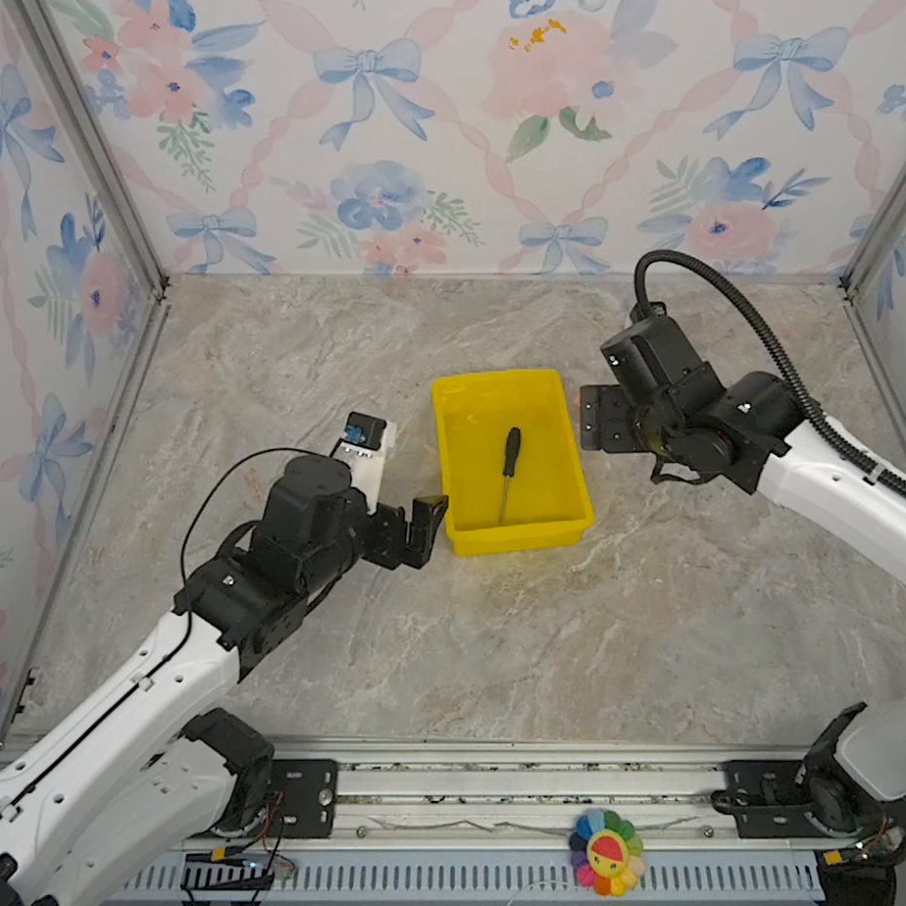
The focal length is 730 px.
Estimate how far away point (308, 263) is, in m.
1.235
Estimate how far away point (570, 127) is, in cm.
104.9
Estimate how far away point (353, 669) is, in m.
0.844
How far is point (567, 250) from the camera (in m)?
1.223
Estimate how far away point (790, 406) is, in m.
0.541
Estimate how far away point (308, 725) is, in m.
0.808
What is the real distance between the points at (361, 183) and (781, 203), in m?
0.656
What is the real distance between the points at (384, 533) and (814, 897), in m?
0.547
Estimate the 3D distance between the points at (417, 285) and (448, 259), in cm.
7.0
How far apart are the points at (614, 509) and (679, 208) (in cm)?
49.8
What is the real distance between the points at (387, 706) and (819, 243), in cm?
96.7
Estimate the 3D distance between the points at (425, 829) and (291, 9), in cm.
95.0
